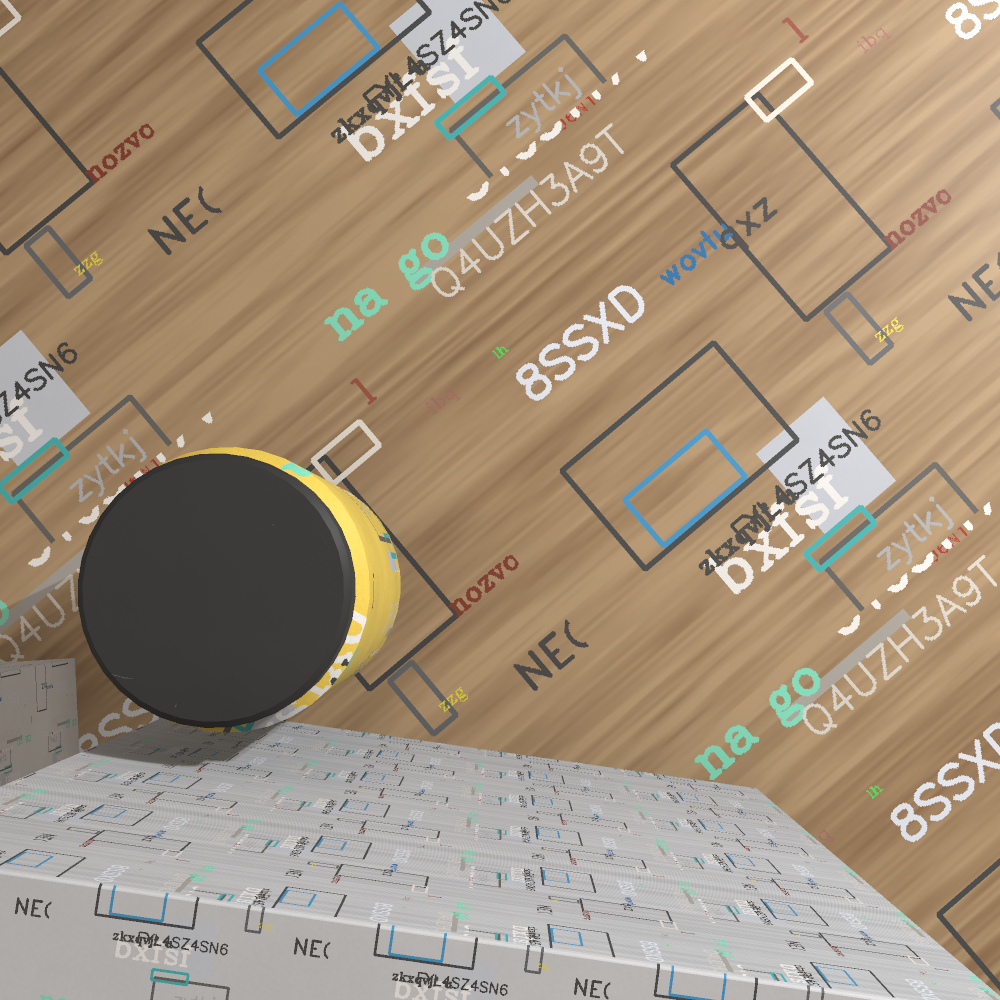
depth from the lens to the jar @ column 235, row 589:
390mm.
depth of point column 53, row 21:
552mm.
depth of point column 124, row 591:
390mm.
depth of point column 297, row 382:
544mm.
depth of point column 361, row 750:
485mm.
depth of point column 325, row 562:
390mm.
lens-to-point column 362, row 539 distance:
416mm.
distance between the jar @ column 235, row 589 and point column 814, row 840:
196mm.
